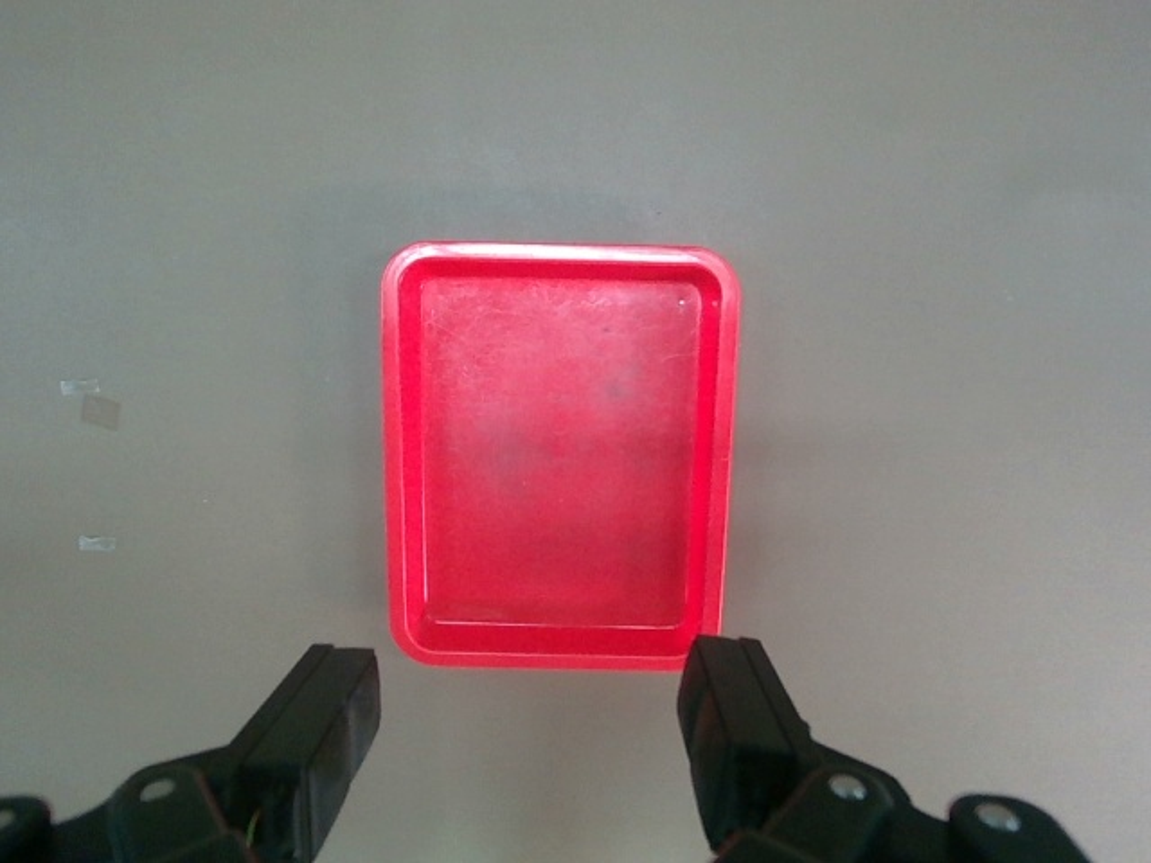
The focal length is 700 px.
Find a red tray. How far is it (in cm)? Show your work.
Location: (562, 376)
Edges: (552, 667), (561, 247)
Apparent span = sqrt((561 - 552)^2 + (667 - 247)^2) = 420 px
Actual span: about 33.2 cm
Depth = focal length * actual span / apparent span = 700 * 33.2 / 420 = 55.3 cm
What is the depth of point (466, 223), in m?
0.532
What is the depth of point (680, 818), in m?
0.617
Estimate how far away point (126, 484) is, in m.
0.569
